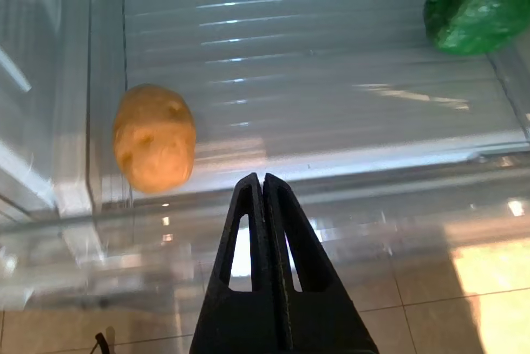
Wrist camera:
(1) How far back from the lens is the rounded tan-brown potato at pixel (154, 137)?
Solution: I'd say 10.2 in.
(2) Before I do anything, I need to know how wide the rounded tan-brown potato at pixel (154, 137) is.
Solution: 2.4 in wide.
